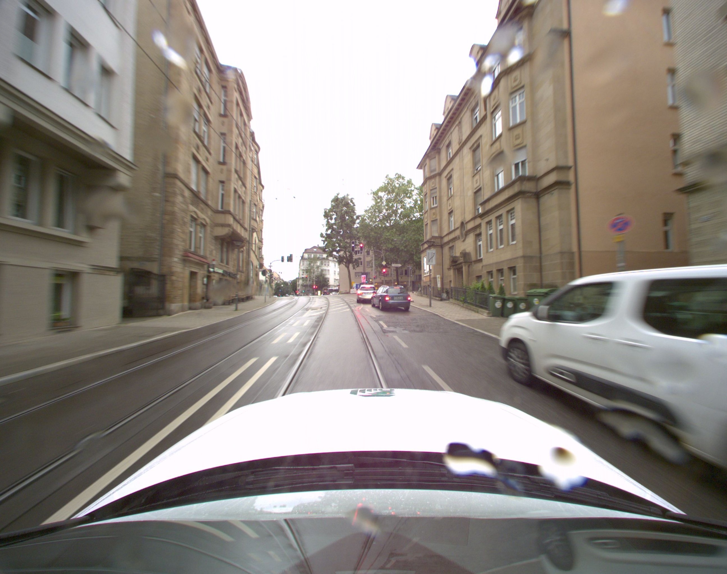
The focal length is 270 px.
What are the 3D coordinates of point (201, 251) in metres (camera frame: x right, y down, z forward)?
(-10.96, -2.18, 17.84)

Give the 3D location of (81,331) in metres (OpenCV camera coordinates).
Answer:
(-9.05, 1.43, 8.58)

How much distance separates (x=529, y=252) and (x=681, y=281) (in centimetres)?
1295

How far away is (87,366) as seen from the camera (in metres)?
5.36

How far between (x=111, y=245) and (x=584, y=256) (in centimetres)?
1976

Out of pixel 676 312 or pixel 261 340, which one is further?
pixel 261 340

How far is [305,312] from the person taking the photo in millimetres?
14695

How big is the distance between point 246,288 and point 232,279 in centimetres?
457

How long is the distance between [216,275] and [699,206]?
24080 mm

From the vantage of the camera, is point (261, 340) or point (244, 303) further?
point (244, 303)

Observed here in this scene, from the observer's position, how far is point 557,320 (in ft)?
11.9

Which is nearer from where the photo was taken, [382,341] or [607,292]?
[607,292]

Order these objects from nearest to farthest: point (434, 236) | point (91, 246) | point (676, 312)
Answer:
point (676, 312) < point (91, 246) < point (434, 236)

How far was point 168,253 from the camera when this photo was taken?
1354cm

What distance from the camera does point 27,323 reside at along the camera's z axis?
7.25 metres

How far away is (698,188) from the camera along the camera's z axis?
783 centimetres

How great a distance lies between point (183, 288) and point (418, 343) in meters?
13.7

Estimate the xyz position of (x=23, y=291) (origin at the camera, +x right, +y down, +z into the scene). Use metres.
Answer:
(-9.06, 0.15, 7.14)

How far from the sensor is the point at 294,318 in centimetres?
1250

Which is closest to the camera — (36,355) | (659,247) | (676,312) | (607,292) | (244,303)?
(676,312)

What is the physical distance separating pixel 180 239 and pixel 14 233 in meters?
7.52

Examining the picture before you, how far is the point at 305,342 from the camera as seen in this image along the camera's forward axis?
7.01 metres

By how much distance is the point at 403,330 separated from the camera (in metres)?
9.00
